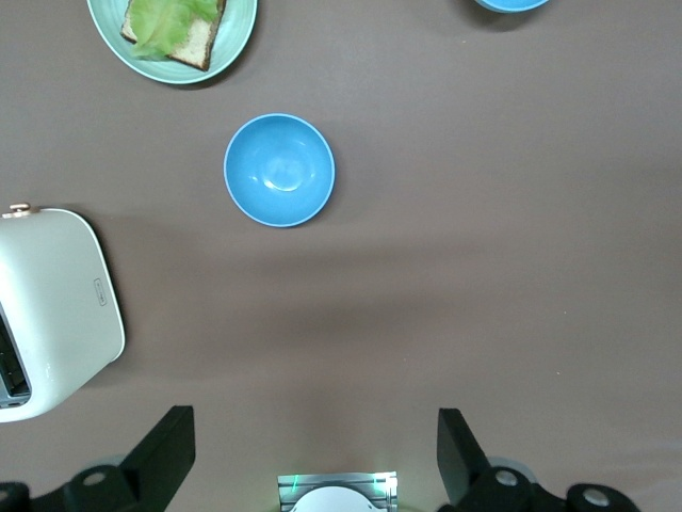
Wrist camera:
In a straight line, how far is the blue bowl near (278, 159) from the fingertips, in inches? Reply in plain English.
Approximately 16.7 inches.
